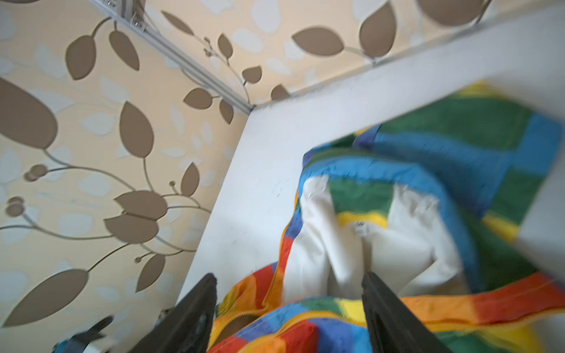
(1) Which is nearer to the camera, would you say: the surface at (x=59, y=185) or the surface at (x=404, y=187)?
Solution: The surface at (x=404, y=187)
(2) Which is nearer to the camera, would you say: the surface at (x=442, y=201) or the surface at (x=104, y=272)?
Solution: The surface at (x=442, y=201)
(3) Which is nearer to the camera, would you say: the surface at (x=325, y=113) or the surface at (x=511, y=136)?
Solution: The surface at (x=511, y=136)
(4) What distance separates the surface at (x=284, y=166) from the camera?
Solution: About 47.7 cm
